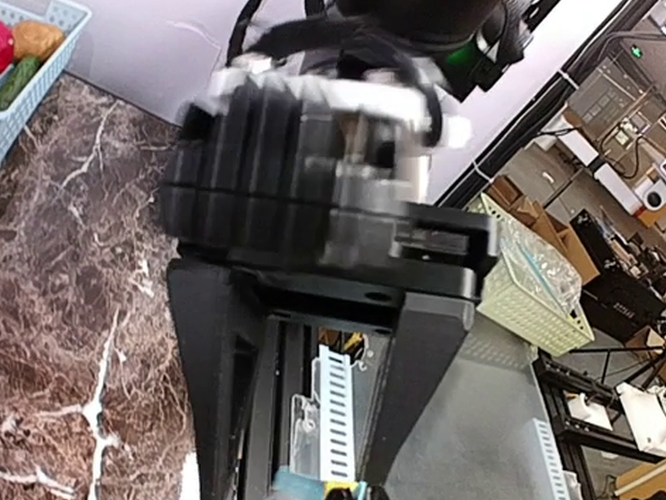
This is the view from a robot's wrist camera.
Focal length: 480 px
The distance between the lens and the spot at pixel (x=91, y=370) is 13.4in.
The distance between the lens and the spot at pixel (x=95, y=372) is 13.5in.
The camera is separated from the spot at pixel (x=464, y=208) by 30.8in.
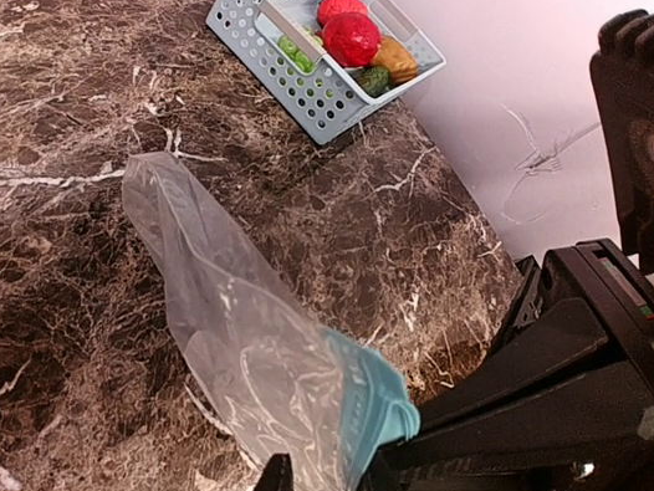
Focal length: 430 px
The distance between the lens and the spot at pixel (x=35, y=22) is 10.8in.
The distance between the lens and the spot at pixel (x=489, y=356) is 17.8in.
The camera is separated from the spot at pixel (x=14, y=93) by 9.6in.
